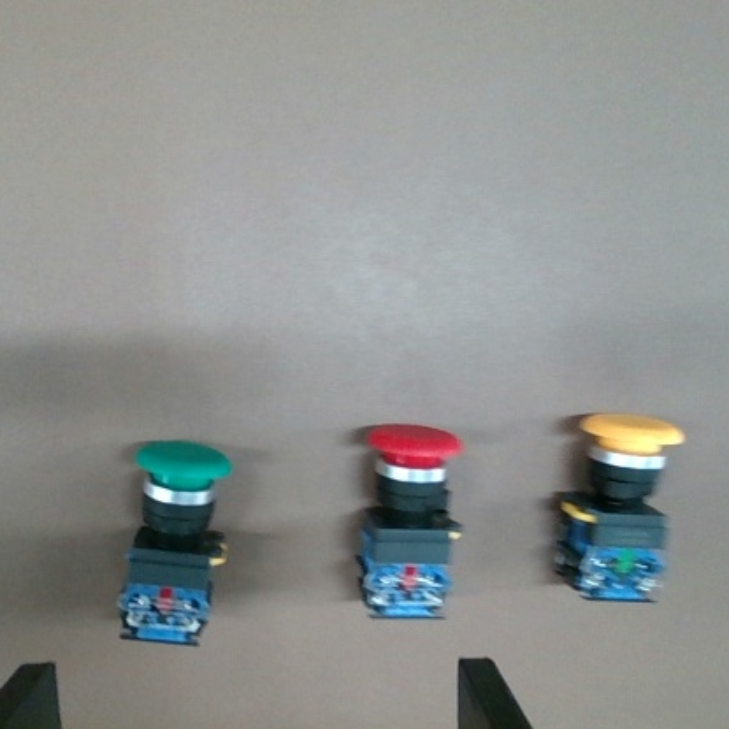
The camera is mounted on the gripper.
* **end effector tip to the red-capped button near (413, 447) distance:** 12.7 cm
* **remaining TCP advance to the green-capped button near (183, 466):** 10.1 cm
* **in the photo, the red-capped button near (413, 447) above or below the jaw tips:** above
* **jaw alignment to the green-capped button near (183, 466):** 3.4 cm left; 3.2 cm up
